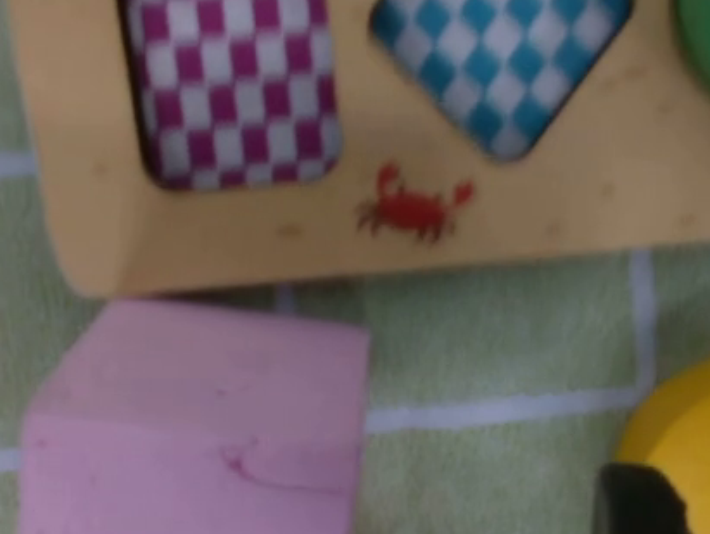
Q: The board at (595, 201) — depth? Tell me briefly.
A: The camera is 0.127m from the board at (595, 201).
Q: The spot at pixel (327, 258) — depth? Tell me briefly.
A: The camera is 0.131m from the spot at pixel (327, 258).
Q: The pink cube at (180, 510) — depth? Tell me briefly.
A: The camera is 0.107m from the pink cube at (180, 510).
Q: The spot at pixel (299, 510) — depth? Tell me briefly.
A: The camera is 0.106m from the spot at pixel (299, 510).
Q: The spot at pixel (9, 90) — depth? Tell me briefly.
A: The camera is 0.136m from the spot at pixel (9, 90).
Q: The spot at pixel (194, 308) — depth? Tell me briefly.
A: The camera is 0.133m from the spot at pixel (194, 308).
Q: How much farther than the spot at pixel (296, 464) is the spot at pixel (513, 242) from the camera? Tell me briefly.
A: Looks like 0.024m.
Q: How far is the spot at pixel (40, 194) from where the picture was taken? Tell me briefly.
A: Looks like 0.139m.
